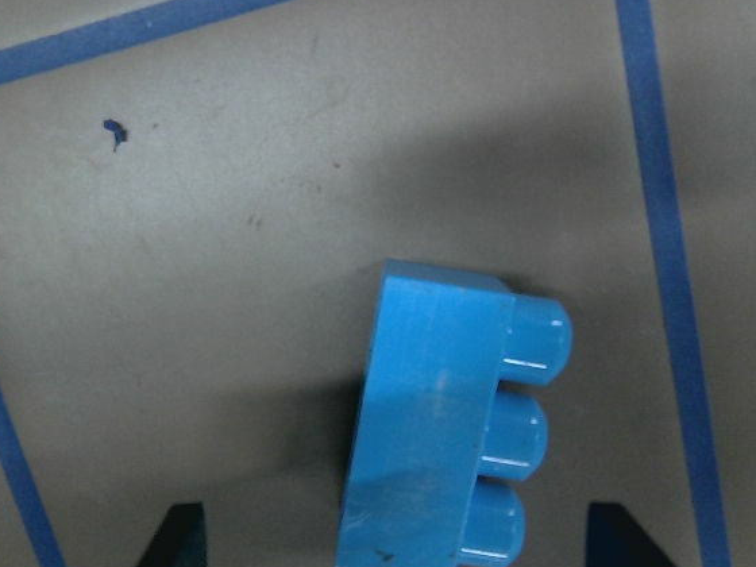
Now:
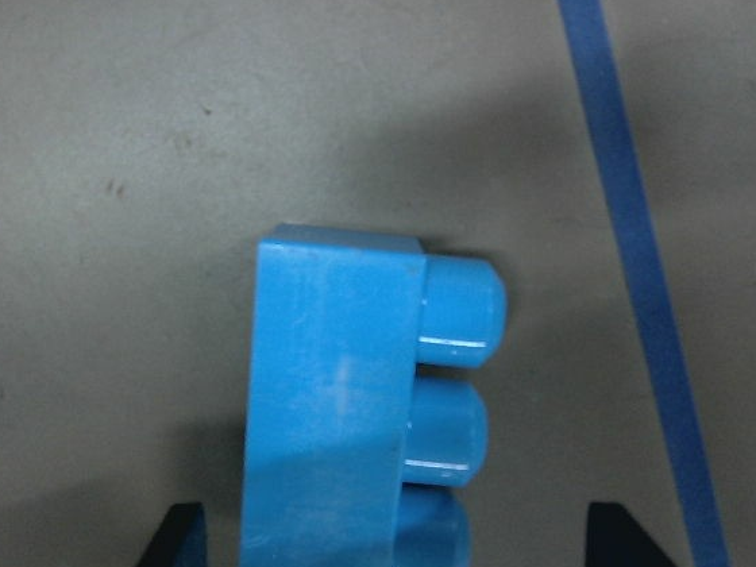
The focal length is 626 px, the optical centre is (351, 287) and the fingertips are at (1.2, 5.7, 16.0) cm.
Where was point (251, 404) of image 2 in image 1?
[364, 405]
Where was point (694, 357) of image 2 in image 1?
[714, 387]
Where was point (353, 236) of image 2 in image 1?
[453, 275]
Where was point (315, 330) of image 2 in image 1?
[422, 349]
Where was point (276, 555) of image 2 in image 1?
[370, 527]
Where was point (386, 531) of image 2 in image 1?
[461, 512]
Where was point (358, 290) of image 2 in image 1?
[460, 320]
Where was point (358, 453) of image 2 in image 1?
[446, 449]
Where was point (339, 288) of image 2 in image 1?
[445, 317]
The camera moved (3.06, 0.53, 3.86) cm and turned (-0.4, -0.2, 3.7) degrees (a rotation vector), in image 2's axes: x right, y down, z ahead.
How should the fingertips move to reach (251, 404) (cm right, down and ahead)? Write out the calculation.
In image 1: (364, 405)
Lens distortion: small
Corrected for the turn = (364, 405) rotated by (0.4, 0.2, -3.7) degrees = (374, 399)
Disparity in x = 374 - 251 = 123 px
Pixels from centre = 374 - 351 = 23 px
Depth = (focal length * move right - pixels from centre * move ahead) / disparity = (626 * 3.06 - 23 * 3.86) / 123 = (1915.56 - 88.78) / 123 = 1826.78 / 123 = 14.9 cm
Right of the camera = (x - centre x) * depth / focal length = (251 - 351) * 14.9 / 626 = -2.4 cm
Down from the camera = (y - centre y) * depth / focal length = (404 - 287) * 14.9 / 626 = 2.8 cm
Offset = (right, down, depth) - fingertips = (-2.4, 2.8, 14.9) - (1.2, 5.7, 16.0) = (-3.6, -2.9, -1.1) cm
Is that point where the fingertips would close? no
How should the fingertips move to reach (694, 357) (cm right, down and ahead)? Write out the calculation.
In image 1: (714, 387)
Lens distortion: small
Corrected for the turn = (714, 387) rotated by (0.4, 0.2, -3.7) degrees = (722, 359)
Disparity in x = 722 - 694 = 28 px
Pixels from centre = 722 - 351 = 371 px
Depth = (focal length * move right - pixels from centre * move ahead) / disparity = (626 * 3.06 - 371 * 3.86) / 28 = (1915.56 - 1432.06) / 28 = 483.5 / 28 = 17.3 cm
Right of the camera = (x - centre x) * depth / focal length = (694 - 351) * 17.3 / 626 = 9.5 cm
Down from the camera = (y - centre y) * depth / focal length = (357 - 287) * 17.3 / 626 = 1.9 cm
Offset = (right, down, depth) - fingertips = (9.5, 1.9, 17.3) - (1.2, 5.7, 16.0) = (8.3, -3.8, 1.3) cm
Is that point where the fingertips would close? no
